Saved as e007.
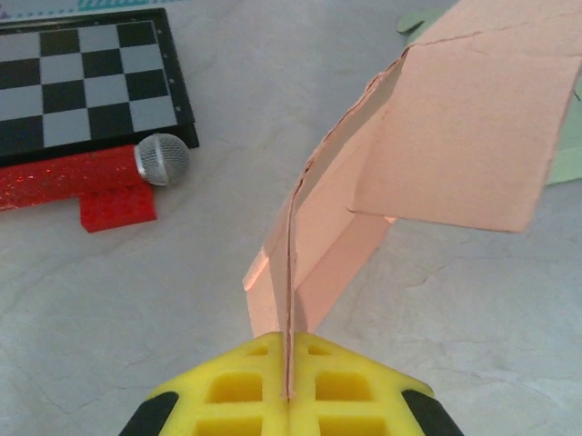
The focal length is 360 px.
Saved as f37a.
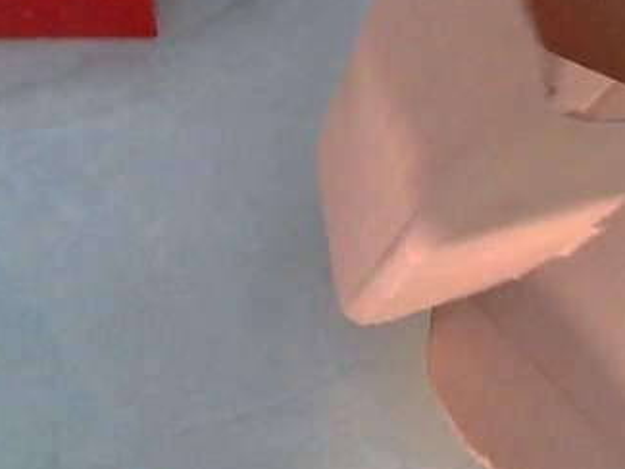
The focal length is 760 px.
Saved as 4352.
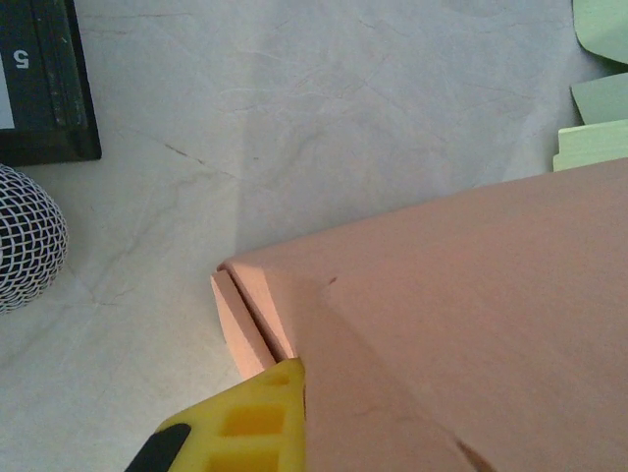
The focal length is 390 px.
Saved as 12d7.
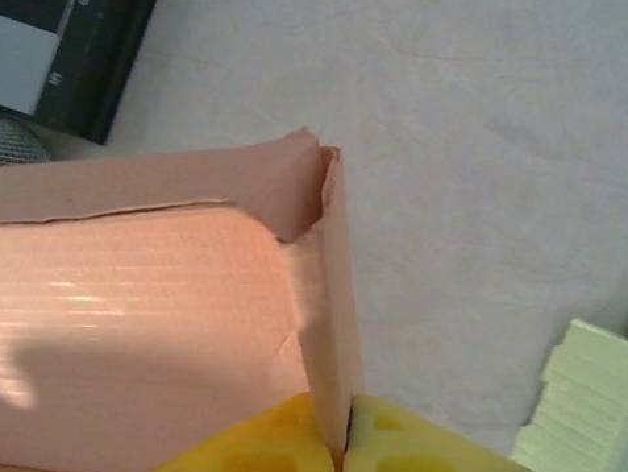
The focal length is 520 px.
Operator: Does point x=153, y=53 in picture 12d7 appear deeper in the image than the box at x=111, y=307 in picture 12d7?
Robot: yes
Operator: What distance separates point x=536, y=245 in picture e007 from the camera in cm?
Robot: 38.0
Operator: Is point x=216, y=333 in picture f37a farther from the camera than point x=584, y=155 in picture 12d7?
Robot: no
